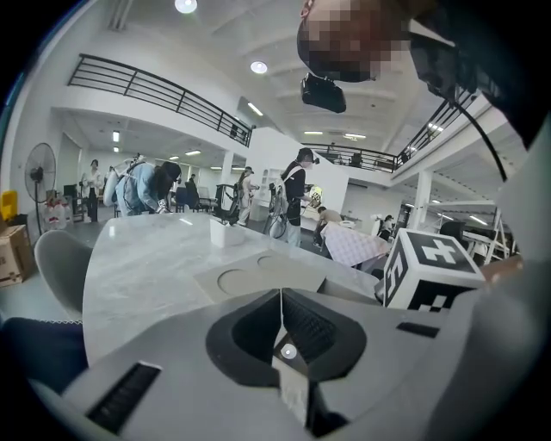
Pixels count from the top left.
Prompt: Say how far the surface at x=176, y=134 is from the surface at x=263, y=184.
[a] 10.2 ft
[b] 17.2 ft
Response: [a] 10.2 ft

Prompt: Can you tell me which is farther away, the surface at x=315, y=128 or the surface at x=335, y=193?
[a] the surface at x=335, y=193
[b] the surface at x=315, y=128
Response: [b] the surface at x=315, y=128

Prompt: What's the distance from my viewpoint to the surface at x=330, y=194?
[a] 2.7 ft
[b] 5.6 ft
[c] 11.8 ft
Response: [c] 11.8 ft

Prompt: For this image, determine the depth of the surface at x=374, y=123.
[a] 13.7 ft
[b] 22.3 ft
Response: [a] 13.7 ft

Prompt: I'd like the distance from the camera to the surface at x=176, y=134.
[a] 4.5 ft
[b] 17.1 ft
[c] 8.8 ft
Response: [c] 8.8 ft

Prompt: Using depth, how far is the surface at x=315, y=128 from the surface at x=335, y=193?
[a] 3.7 ft
[b] 7.8 ft
[c] 1.7 ft
[d] 16.4 ft
Response: [d] 16.4 ft

Prompt: Which sits closer to the camera, the surface at x=263, y=184 or the surface at x=188, y=185, in this frame?
[a] the surface at x=188, y=185
[b] the surface at x=263, y=184
Response: [a] the surface at x=188, y=185

